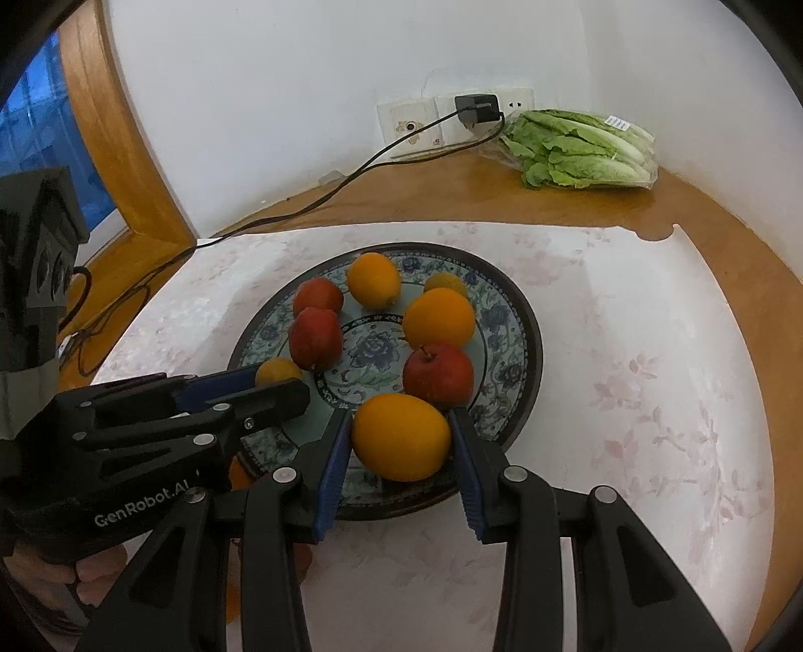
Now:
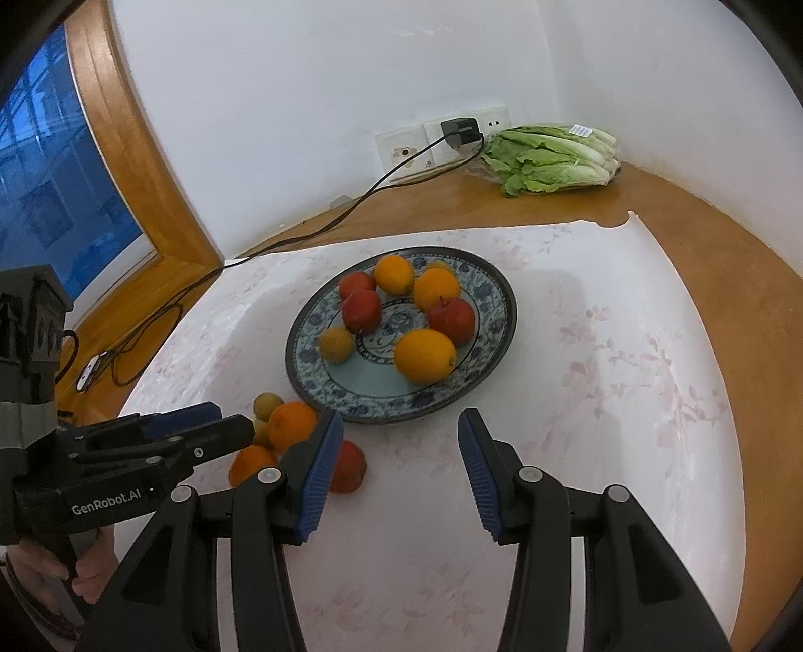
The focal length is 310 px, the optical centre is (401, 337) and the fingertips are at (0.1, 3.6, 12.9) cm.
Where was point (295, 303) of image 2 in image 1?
[255, 302]
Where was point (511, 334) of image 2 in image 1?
[533, 395]
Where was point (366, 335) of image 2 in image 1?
[325, 368]
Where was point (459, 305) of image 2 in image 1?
[452, 360]
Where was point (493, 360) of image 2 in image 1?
[503, 437]
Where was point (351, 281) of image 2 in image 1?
[307, 293]
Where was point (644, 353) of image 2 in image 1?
[693, 429]
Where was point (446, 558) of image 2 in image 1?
out of view
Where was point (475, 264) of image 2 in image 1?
[486, 274]
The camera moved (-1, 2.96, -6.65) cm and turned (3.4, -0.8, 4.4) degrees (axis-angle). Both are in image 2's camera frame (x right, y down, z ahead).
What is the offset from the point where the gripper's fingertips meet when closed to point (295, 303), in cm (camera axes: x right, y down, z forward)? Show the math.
In image 1: (255, 302)
Lens distortion: too large to triangulate
Depth ≈ 30.6 cm
Right of the camera ≈ -11.0 cm
Down from the camera ≈ -3.5 cm
From the fingertips = (right, down, depth) - fingertips = (-11.0, -3.5, 30.6) - (0.1, 3.6, 12.9) = (-11.1, -7.1, 17.7) cm
Between the fingers? no
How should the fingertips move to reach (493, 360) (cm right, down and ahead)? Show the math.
In image 1: (503, 437)
Lens distortion: small
With the camera's turn undone = (503, 437) rotated by (-3.4, 0.8, -4.4) degrees = (518, 450)
Shift in y = 450 - 360 = 90 px
Pixels from centre = 450 - 337 = 113 px
Depth = (focal length · move down - pixels from centre · move ahead) / shift = (310 · 2.96 - 113 · (-6.65)) / 90 = (917.6 - (-751.45)) / 90 = 1669.05 / 90 = 18.5 cm
Right of the camera ≈ 5.7 cm
Down from the camera ≈ 1.5 cm
From the fingertips = (right, down, depth) - fingertips = (5.7, 1.5, 18.5) - (0.1, 3.6, 12.9) = (5.6, -2.1, 5.6) cm
Between the fingers? no
